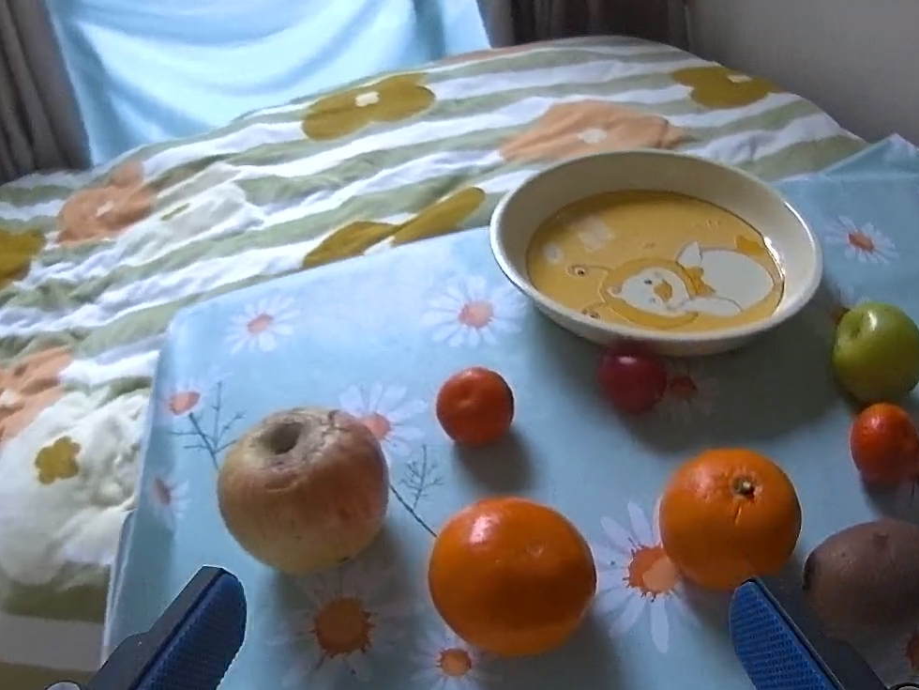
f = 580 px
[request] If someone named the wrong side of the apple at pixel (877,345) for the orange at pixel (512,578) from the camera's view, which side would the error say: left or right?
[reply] right
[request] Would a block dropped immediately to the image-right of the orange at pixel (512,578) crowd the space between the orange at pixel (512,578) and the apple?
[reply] yes
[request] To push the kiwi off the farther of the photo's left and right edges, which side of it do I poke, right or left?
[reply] right
